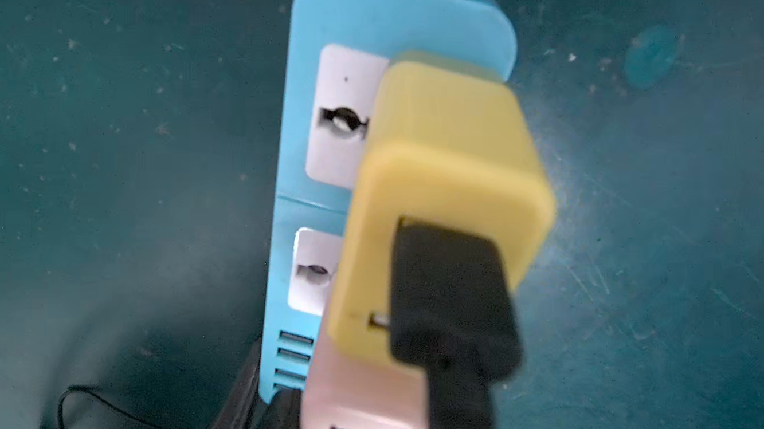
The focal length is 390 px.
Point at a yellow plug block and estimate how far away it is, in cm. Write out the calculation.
Location: (449, 166)
Edge pixels: (352, 197), (541, 242)
Size in pixels = sqrt((541 - 352)^2 + (242 - 197)^2) = 194 px
Physical size: about 3.0 cm
Distance = focal length * physical size / size in pixels = 390 * 3.0 / 194 = 6.0 cm
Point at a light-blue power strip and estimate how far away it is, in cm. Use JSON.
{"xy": [361, 6], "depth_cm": 7.9}
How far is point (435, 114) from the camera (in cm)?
6.4
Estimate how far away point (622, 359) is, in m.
0.162
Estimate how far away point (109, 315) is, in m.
0.203
